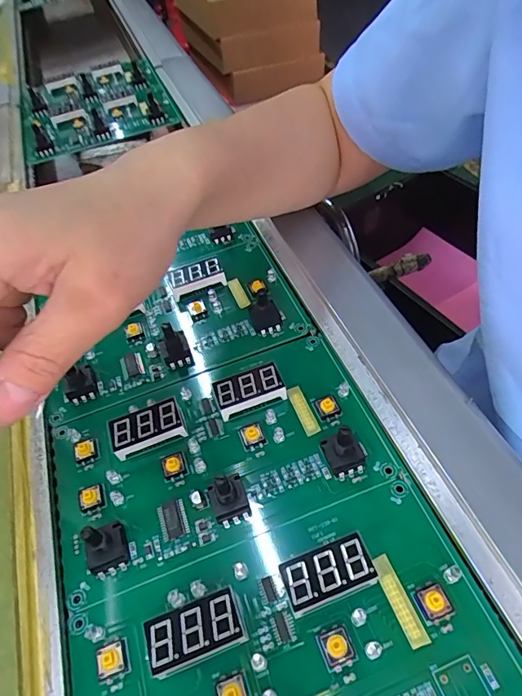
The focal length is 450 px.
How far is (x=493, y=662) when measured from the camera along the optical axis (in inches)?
6.83

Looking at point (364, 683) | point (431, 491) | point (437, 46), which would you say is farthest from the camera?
point (437, 46)

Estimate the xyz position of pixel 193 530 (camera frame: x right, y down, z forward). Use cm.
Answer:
(-3.2, 8.7, 21.5)

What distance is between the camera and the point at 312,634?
18.4 centimetres

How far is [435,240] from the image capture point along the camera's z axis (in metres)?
1.406

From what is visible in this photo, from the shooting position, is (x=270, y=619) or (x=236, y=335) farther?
(x=236, y=335)

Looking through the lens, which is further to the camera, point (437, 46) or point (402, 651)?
point (437, 46)

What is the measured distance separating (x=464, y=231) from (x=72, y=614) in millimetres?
1570

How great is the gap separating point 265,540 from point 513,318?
6.38 inches

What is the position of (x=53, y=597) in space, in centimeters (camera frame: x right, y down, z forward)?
(-9.2, 11.1, 20.0)

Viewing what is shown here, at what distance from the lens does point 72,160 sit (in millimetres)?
601

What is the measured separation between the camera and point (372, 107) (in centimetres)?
27.4

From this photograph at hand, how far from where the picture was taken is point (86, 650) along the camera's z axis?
19.1 cm

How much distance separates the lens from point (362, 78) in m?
0.272

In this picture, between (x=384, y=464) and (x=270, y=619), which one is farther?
(x=384, y=464)

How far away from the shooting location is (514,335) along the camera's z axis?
22.8 centimetres

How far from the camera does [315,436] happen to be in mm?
239

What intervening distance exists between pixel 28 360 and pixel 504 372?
22.5 centimetres

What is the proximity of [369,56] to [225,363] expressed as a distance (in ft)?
0.660

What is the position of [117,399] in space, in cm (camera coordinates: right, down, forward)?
(-8.5, 3.1, 26.7)

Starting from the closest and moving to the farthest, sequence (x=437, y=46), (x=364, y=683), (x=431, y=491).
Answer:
(x=364, y=683)
(x=431, y=491)
(x=437, y=46)

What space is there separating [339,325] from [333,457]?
88mm

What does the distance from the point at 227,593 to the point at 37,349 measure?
12.3 centimetres
